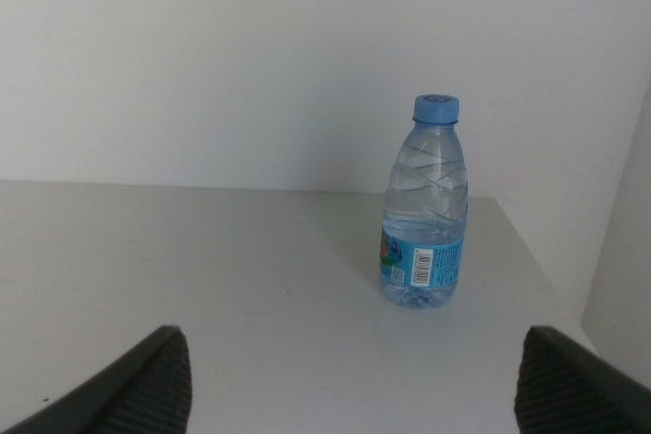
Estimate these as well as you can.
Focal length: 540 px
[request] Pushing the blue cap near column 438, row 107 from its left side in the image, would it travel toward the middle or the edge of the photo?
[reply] The edge
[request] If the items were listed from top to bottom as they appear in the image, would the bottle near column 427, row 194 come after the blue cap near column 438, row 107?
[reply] Yes
